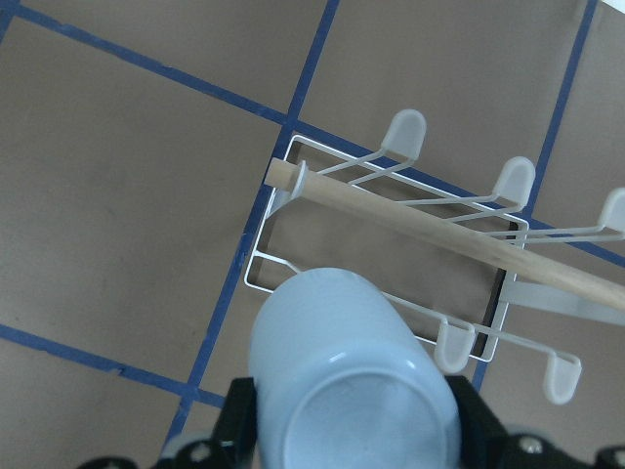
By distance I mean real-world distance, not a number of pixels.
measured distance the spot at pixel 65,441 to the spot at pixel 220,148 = 0.26 m
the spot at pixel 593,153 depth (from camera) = 0.44 m
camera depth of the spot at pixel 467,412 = 0.13 m
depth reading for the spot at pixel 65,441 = 0.35 m
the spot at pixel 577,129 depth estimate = 0.43 m
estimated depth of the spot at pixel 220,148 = 0.38 m
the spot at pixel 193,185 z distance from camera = 0.37 m
